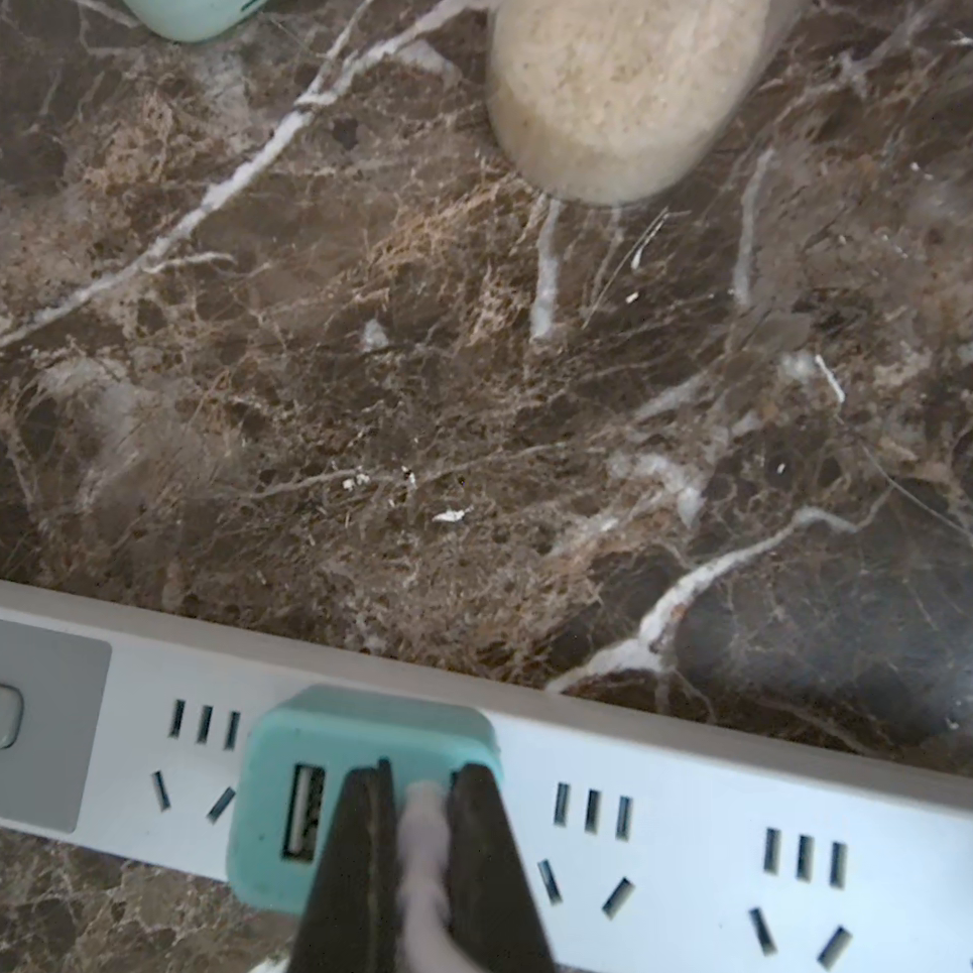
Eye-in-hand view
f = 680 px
**gripper right or left of the long power strip?**
left

**Across the image, toward the teal charger, which way does the long power strip need to go? Left or right?**
left

